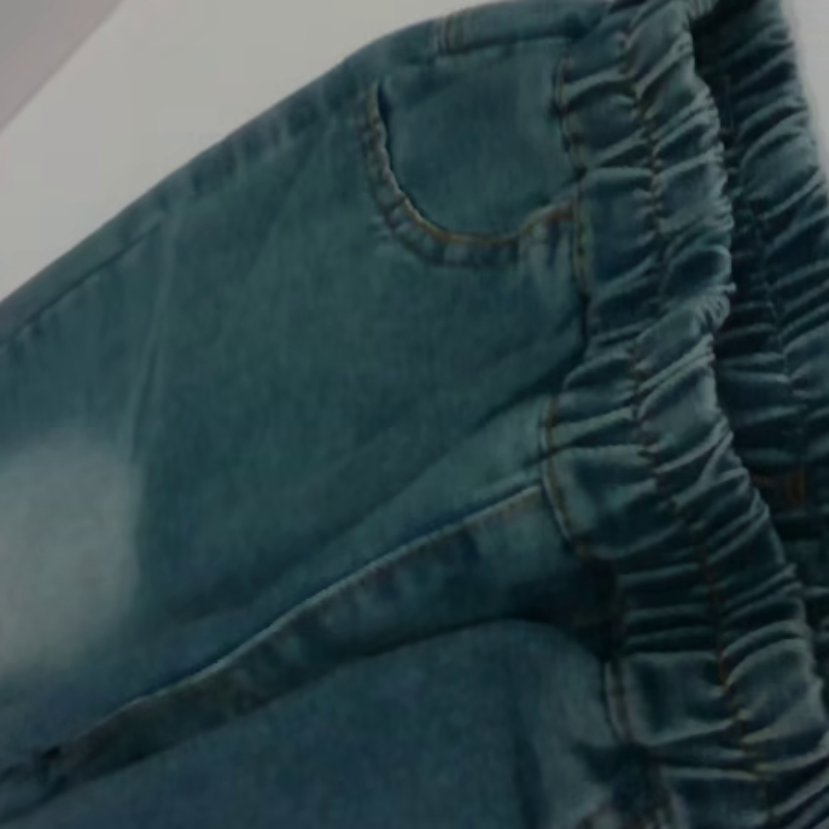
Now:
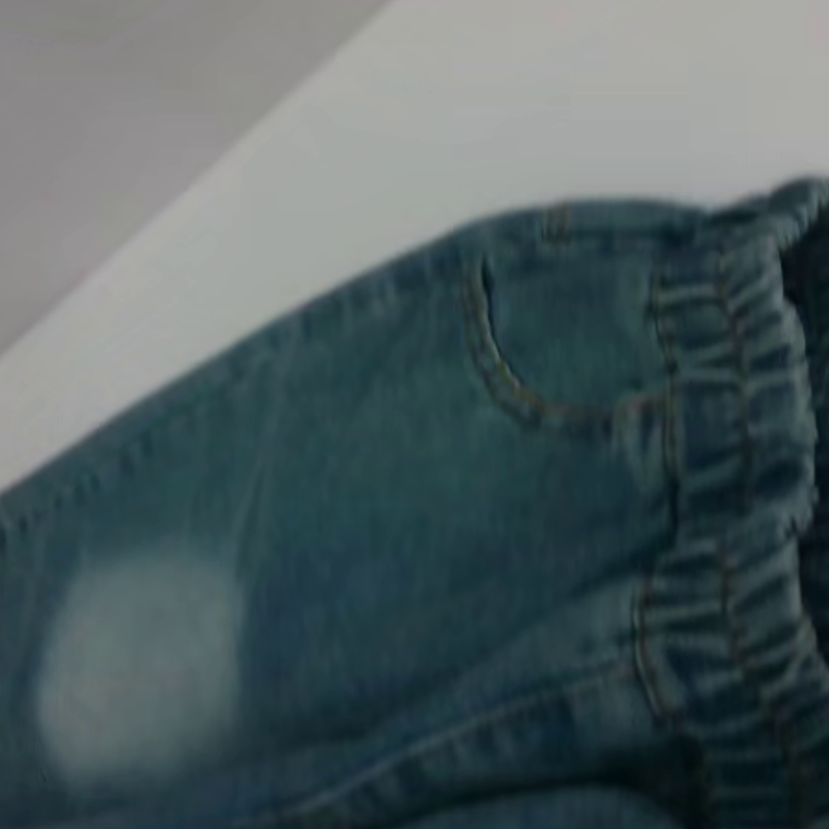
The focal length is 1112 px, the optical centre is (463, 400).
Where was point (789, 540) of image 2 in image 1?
[703, 335]
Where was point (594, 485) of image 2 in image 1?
[499, 312]
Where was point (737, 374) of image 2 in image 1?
[648, 168]
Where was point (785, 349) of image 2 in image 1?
[697, 130]
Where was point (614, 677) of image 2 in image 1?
[520, 501]
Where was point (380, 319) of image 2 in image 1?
[273, 165]
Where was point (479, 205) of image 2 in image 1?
[375, 31]
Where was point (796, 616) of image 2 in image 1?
[711, 413]
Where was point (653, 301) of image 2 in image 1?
[556, 98]
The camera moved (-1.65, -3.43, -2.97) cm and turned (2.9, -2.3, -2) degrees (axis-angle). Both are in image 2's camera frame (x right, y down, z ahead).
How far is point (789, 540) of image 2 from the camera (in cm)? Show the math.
Same point in image 1: (703, 335)
Lens distortion: small
Without the rotation = (703, 335) rotated by (-2.9, 2.3, 2) degrees = (751, 400)
Parallax in y = 400 - 540 = -140 px
Pixels from centre = 400 - 400 = 0 px
Depth = (focal length · move down - pixels from centre · move ahead) / parallax = (1112 · (-3.43) - 0 · (-2.97)) / (-140) = (-3814.16 - 0) / (-140) = -3814.16 / (-140) = 27.2 cm
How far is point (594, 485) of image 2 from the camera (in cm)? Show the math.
Same point in image 1: (499, 312)
Lens distortion: small
Without the rotation = (499, 312) rotated by (-2.9, 2.3, 2) degrees = (546, 370)
Parallax in y = 370 - 485 = -115 px
Pixels from centre = 370 - 400 = -30 px
Depth = (focal length · move down - pixels from centre · move ahead) / parallax = (1112 · (-3.43) - (-30) · (-2.97)) / (-115) = (-3814.16 - 89.1) / (-115) = -3903.26 / (-115) = 33.9 cm
